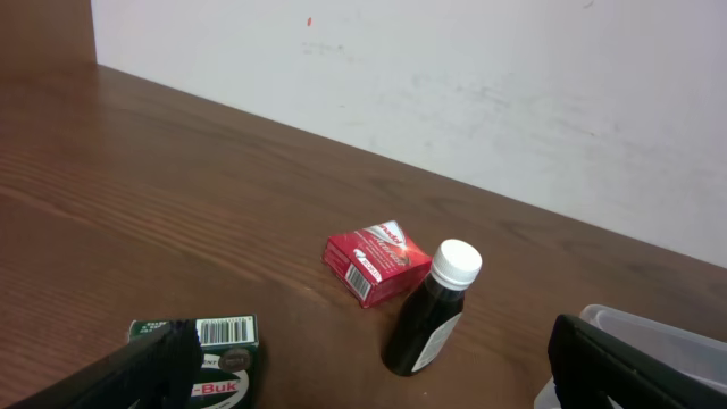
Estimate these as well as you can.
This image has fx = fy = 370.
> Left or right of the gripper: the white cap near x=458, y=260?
right
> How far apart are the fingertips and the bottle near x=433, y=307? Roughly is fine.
170 millimetres
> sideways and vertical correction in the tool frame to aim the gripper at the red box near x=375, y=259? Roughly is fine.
right by 9 millimetres; down by 119 millimetres
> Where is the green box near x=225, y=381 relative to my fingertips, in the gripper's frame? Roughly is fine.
left by 81 millimetres; down by 113 millimetres; forward by 76 millimetres
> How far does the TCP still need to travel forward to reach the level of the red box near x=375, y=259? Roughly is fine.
209 millimetres
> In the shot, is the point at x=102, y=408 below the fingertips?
yes
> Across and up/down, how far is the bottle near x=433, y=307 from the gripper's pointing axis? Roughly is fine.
right by 47 millimetres; down by 103 millimetres
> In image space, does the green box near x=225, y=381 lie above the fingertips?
no
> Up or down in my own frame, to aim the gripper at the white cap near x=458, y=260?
down
